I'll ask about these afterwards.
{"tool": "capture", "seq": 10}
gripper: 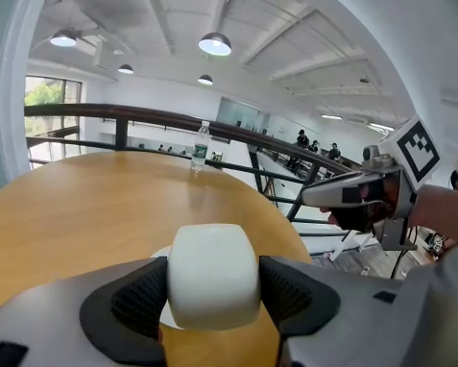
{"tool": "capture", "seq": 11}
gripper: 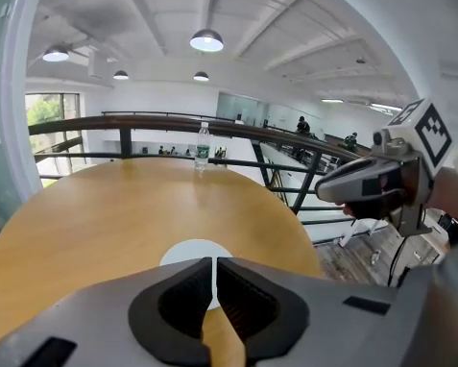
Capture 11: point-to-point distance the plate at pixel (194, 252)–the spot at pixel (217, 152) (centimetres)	621
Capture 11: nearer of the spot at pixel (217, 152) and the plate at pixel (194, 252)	plate at pixel (194, 252)
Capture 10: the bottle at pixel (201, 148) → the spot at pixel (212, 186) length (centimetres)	19
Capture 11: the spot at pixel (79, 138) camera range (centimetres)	387
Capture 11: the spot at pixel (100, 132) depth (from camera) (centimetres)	468
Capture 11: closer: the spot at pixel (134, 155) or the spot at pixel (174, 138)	spot at pixel (134, 155)
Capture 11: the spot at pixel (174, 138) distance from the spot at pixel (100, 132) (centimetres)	342
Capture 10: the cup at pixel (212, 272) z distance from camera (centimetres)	7
